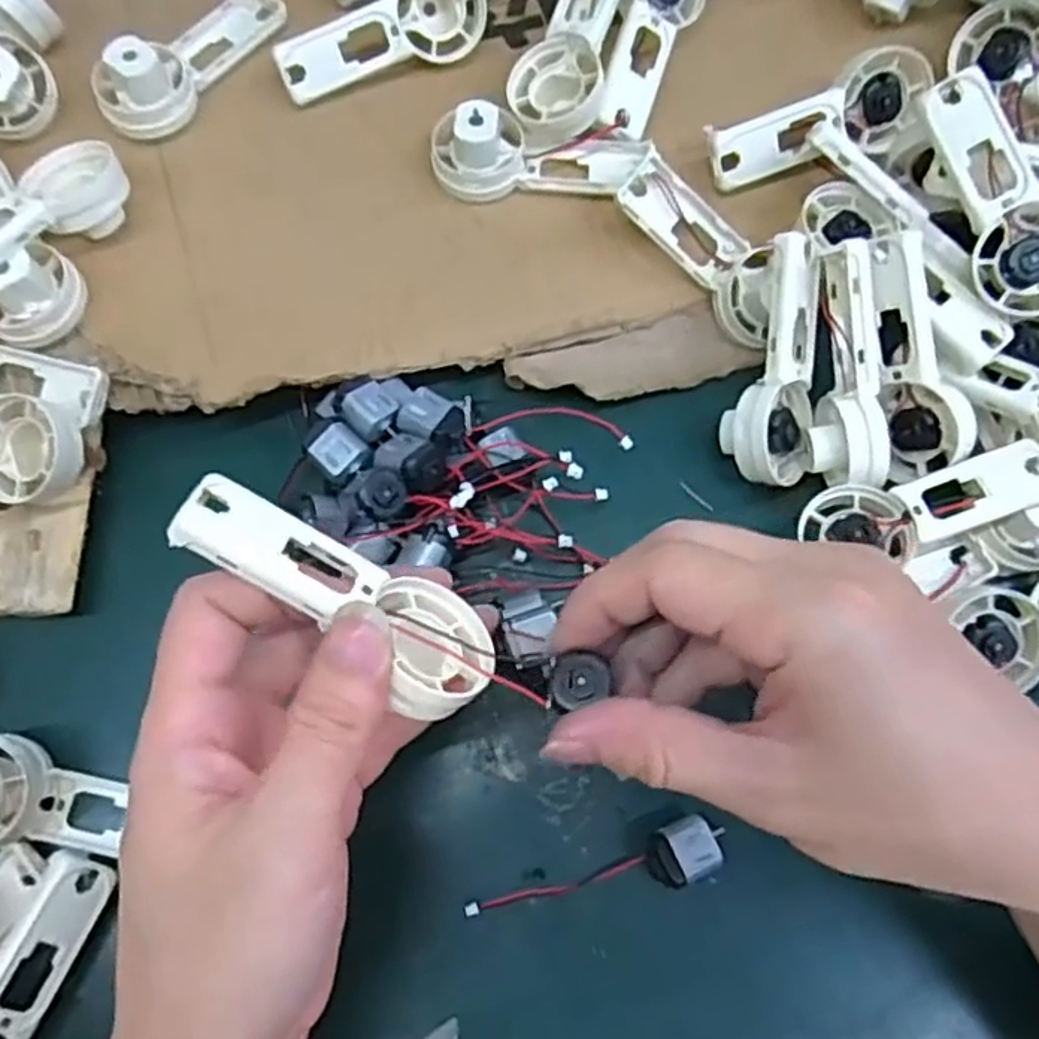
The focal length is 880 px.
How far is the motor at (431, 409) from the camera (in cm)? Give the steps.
Edges: (395, 417), (466, 417)
True size ≈ 2.8 cm
Size in pixels = 466 − 395 = 71 px
Distance = focal length × true size ÷ size in pixels = 880 × 2.8 ÷ 71 = 34.7 cm
